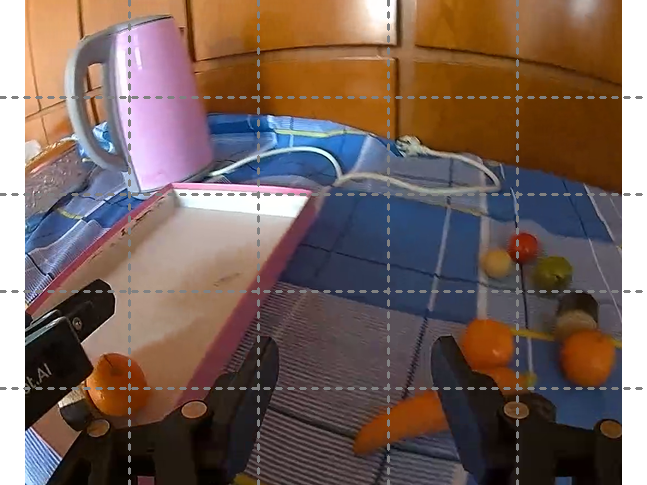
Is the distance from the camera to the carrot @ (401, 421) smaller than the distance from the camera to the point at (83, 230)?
Yep
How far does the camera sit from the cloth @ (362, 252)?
Approx. 11.9 inches
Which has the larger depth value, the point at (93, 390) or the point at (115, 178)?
The point at (115, 178)
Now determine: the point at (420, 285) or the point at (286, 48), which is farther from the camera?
The point at (286, 48)
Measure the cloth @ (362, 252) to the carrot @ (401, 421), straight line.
Approx. 6.7 inches
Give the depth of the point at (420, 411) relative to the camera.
Approx. 6.0 inches
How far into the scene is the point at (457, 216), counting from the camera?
Approx. 13.3 inches
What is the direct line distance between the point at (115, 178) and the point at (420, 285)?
Approx. 20.8 inches
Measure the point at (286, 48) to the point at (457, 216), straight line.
Approx. 14.8 inches
